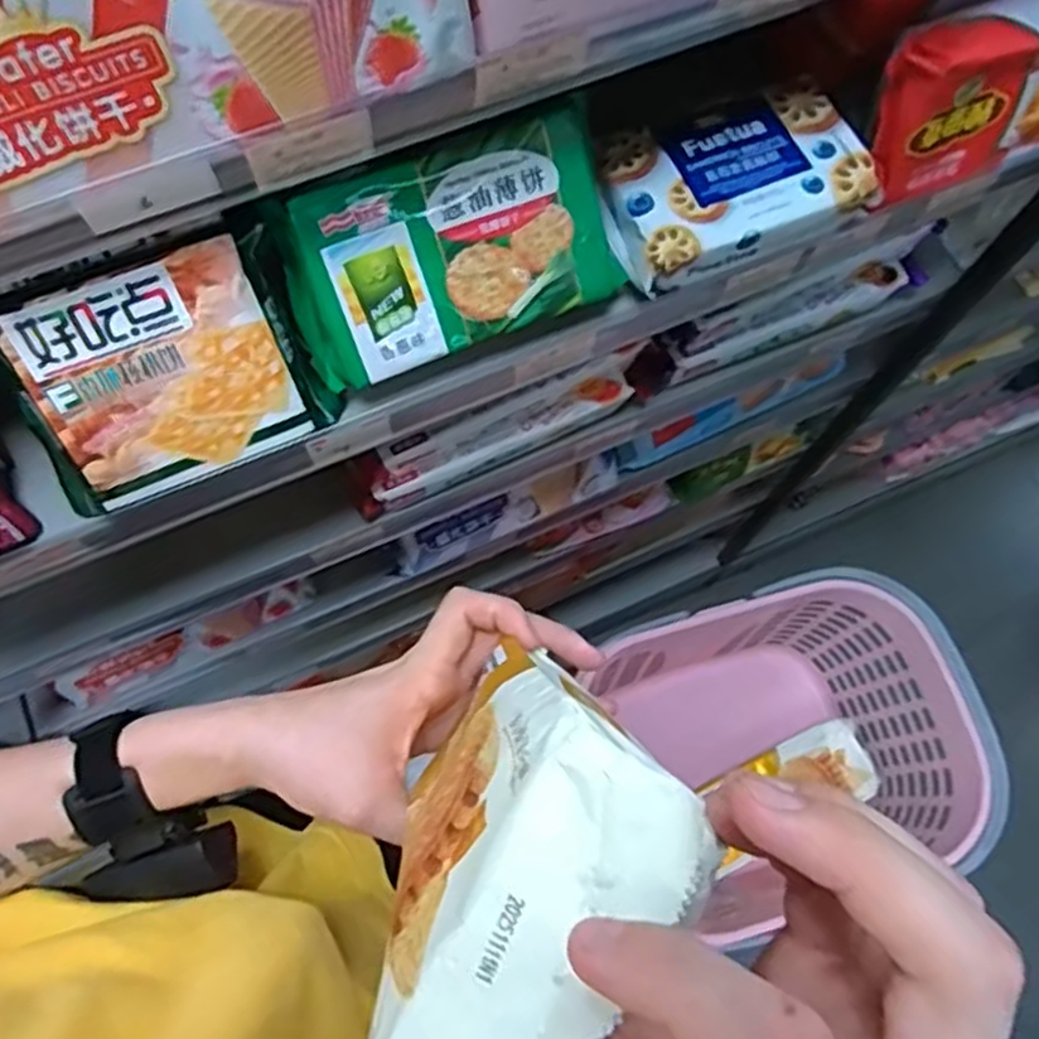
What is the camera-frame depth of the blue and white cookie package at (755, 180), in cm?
52.7
